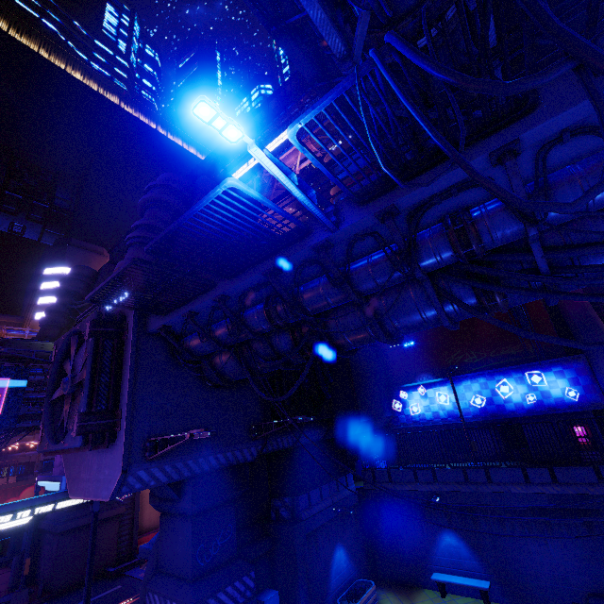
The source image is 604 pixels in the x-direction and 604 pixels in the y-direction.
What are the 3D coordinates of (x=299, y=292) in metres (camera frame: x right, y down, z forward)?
(-0.06, -0.26, 7.89)

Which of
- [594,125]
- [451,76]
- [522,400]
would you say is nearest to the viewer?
[451,76]

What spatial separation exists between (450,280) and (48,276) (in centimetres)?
6004

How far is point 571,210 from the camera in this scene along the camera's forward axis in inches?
81.7

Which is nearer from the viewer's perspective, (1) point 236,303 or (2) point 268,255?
(2) point 268,255

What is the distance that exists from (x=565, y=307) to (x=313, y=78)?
21.6m

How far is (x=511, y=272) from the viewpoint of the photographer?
222 inches

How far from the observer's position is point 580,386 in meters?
17.6

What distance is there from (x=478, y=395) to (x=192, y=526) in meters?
18.7

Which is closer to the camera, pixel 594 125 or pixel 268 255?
pixel 594 125

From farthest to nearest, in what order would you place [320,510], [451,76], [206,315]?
[320,510]
[206,315]
[451,76]

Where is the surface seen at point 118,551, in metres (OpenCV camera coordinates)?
(-14.40, 19.58, 23.69)

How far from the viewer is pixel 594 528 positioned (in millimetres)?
11898

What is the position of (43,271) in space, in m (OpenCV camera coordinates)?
(-41.80, -4.97, 48.91)

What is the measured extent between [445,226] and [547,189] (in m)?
1.59

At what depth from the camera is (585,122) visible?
4453 mm

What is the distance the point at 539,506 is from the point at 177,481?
10.9 metres

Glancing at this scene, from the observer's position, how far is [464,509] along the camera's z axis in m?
14.6

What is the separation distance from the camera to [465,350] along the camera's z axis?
877 inches

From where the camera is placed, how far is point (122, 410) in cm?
937

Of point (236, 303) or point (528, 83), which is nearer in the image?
point (528, 83)

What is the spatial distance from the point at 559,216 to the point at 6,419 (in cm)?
3180

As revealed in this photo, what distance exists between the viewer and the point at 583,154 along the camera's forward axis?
509 cm
